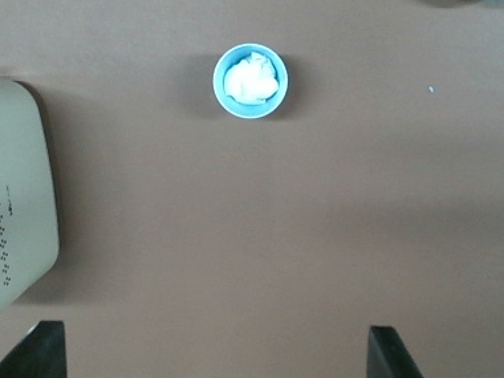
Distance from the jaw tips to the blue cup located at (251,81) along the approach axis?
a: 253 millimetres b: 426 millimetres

b

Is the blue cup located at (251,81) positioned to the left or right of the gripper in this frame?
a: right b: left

a

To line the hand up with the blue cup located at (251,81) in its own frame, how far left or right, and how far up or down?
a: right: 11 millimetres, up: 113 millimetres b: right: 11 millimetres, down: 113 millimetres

a

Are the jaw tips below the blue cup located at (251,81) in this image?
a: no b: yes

b

